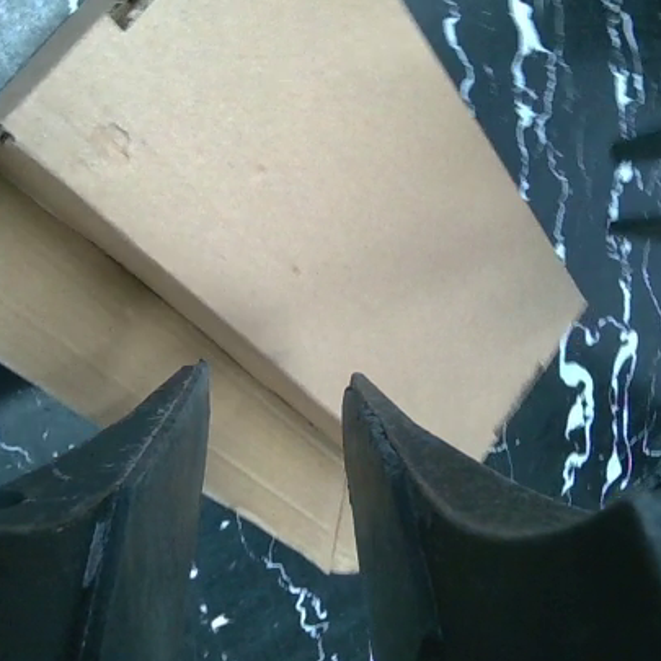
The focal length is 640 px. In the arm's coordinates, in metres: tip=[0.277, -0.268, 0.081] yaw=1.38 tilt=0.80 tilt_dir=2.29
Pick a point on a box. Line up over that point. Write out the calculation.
Box: at (239, 173)
Where the gripper would land: (216, 349)
Error right in the image ≈ 0.000 m
Error up in the image ≈ 0.048 m
Image right, in the arm's axes = (cos(yaw), sin(yaw)) = (cos(1.38), sin(1.38)) = (0.190, 0.982)
Image up, in the arm's axes = (-sin(yaw), cos(yaw)) = (-0.982, 0.190)
Move = error right × image right + error up × image up = 0.000 × (0.190, 0.982) + 0.048 × (-0.982, 0.190) = (-0.047, 0.009) m
New position = tip + move = (0.277, -0.268) + (-0.047, 0.009) = (0.230, -0.259) m
Length of the move = √((-0.047)² + 0.009²) = 0.048 m
Already lined up (within 0.02 m)? 0.048 ≥ 0.02, so no
